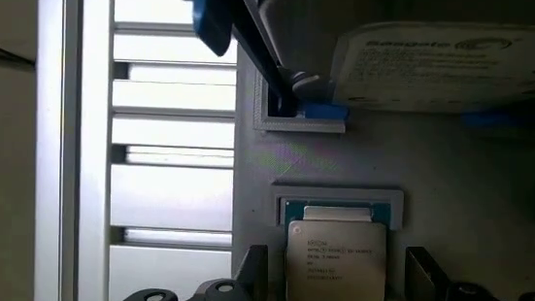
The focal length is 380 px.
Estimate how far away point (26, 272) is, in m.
0.19
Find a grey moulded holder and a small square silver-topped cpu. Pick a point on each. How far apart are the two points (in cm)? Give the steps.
Grey moulded holder: at (336, 196), depth: about 16.1 cm
Small square silver-topped cpu: at (336, 263), depth: about 15.8 cm
Gap in the image plane: about 2.7 cm
Depth gap = 16.1 - 15.8 = 0.3 cm
Total distance = sqrt(gap in the image plane^2 + depth gap^2) = sqrt(2.7^2 + 0.3^2) = 2.7 cm
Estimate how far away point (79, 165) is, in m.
0.18
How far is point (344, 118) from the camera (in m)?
0.16
